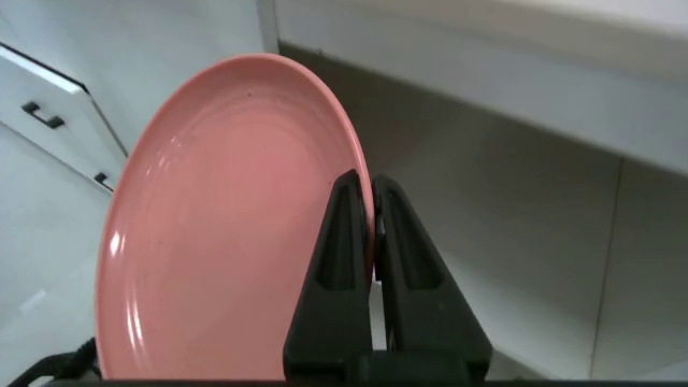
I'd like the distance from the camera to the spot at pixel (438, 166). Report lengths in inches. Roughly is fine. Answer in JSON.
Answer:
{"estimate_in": 22}
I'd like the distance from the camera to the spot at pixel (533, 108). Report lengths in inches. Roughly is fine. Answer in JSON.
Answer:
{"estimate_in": 6}
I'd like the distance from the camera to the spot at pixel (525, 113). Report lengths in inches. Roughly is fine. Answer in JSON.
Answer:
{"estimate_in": 7}
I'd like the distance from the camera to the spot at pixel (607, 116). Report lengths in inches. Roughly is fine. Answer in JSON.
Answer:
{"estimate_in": 6}
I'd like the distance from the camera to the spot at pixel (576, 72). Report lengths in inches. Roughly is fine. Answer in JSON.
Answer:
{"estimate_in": 6}
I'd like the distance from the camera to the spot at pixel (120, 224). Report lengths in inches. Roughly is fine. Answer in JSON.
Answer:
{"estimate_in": 7}
